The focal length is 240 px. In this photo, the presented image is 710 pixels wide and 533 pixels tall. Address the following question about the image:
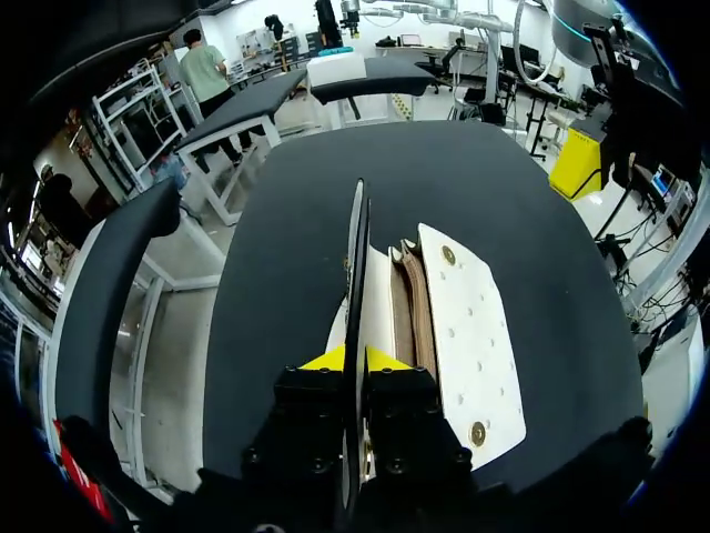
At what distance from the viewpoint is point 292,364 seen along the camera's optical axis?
267 mm

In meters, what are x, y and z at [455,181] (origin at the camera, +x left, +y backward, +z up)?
(-0.196, -0.408, 0.161)

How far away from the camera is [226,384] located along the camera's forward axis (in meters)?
0.258

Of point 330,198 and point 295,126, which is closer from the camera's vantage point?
point 330,198

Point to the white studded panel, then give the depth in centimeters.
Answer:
(473,333), 16.0 centimeters

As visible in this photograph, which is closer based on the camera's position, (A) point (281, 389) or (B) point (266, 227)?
(A) point (281, 389)

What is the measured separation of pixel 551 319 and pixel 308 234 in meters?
0.402

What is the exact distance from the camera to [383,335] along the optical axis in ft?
0.487

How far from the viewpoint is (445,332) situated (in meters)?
0.146

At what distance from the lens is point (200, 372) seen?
1041 millimetres

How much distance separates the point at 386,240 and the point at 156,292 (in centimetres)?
172.7

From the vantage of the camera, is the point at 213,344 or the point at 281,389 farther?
the point at 213,344

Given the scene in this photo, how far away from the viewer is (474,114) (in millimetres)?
1623

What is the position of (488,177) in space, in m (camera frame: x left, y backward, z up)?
(-0.279, -0.407, 0.181)

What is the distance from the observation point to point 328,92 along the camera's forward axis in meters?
1.076

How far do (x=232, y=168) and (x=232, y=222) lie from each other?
100.5 centimetres

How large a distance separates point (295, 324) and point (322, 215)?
0.196m

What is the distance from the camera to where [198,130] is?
1112 millimetres
